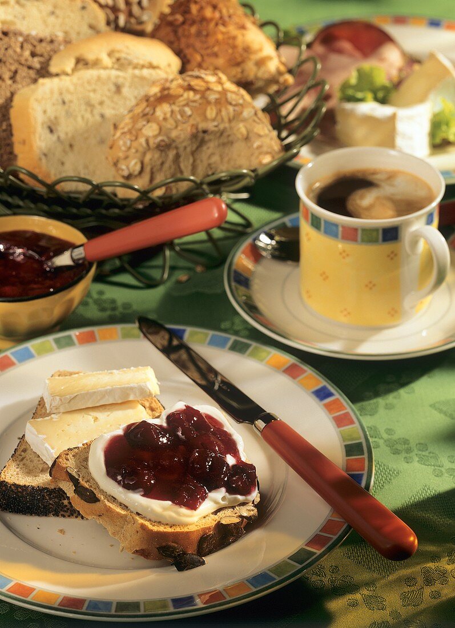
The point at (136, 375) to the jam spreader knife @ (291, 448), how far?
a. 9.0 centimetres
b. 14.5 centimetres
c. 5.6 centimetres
a

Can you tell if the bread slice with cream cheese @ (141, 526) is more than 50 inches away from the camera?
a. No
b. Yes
a

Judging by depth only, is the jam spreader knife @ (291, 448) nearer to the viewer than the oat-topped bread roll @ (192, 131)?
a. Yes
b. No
a

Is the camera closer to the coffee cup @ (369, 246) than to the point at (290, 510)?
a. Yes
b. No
b

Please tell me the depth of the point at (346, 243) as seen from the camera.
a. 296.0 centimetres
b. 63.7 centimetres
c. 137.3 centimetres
b

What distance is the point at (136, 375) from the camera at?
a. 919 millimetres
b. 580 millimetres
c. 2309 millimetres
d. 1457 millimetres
b

